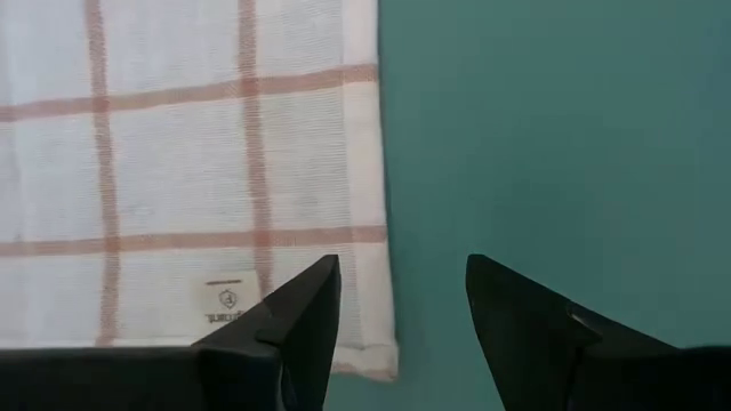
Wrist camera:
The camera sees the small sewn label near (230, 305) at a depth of 15.0 centimetres.
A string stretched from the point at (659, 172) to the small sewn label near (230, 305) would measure 16.8 centimetres.
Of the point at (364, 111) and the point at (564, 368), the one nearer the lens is the point at (564, 368).
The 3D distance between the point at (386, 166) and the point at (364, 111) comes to 2.2 centimetres.
